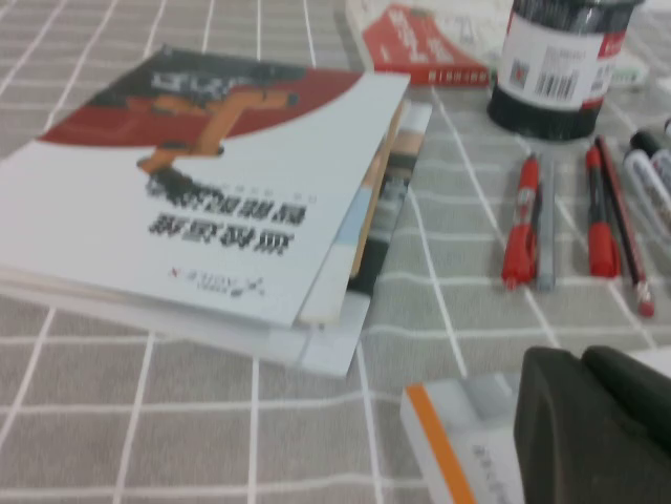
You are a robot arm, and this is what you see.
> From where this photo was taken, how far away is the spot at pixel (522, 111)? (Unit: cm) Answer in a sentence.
Measured from the camera, the spot at pixel (522, 111) is 46.5 cm away.
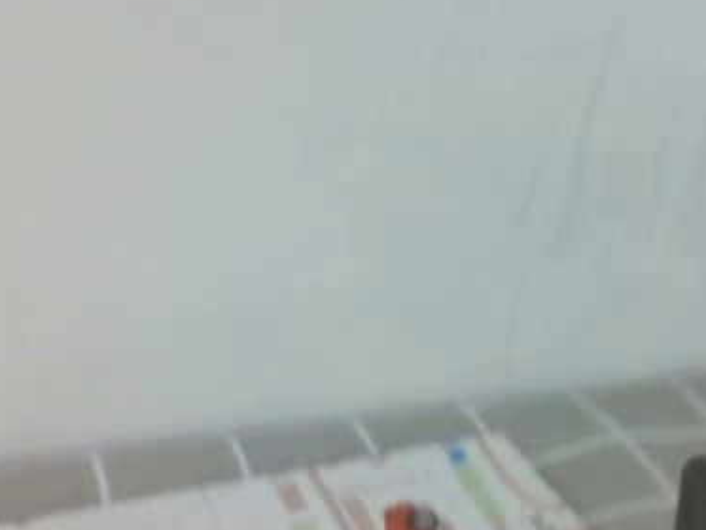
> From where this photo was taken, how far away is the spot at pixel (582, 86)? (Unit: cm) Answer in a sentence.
Measured from the camera, the spot at pixel (582, 86) is 41.1 cm away.
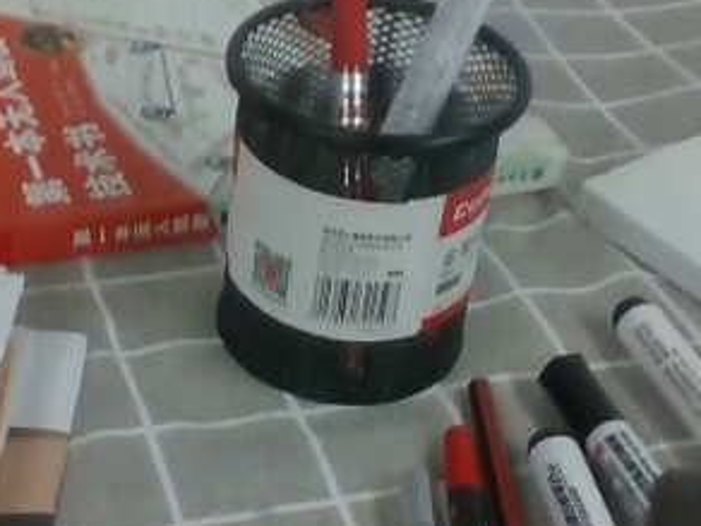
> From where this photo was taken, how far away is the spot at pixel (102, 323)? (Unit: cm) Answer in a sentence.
Measured from the camera, the spot at pixel (102, 323) is 47.7 cm away.
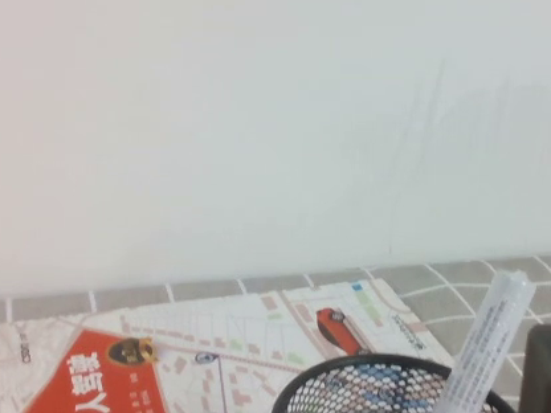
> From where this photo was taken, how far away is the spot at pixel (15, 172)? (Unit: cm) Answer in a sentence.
Measured from the camera, the spot at pixel (15, 172) is 48.5 cm away.
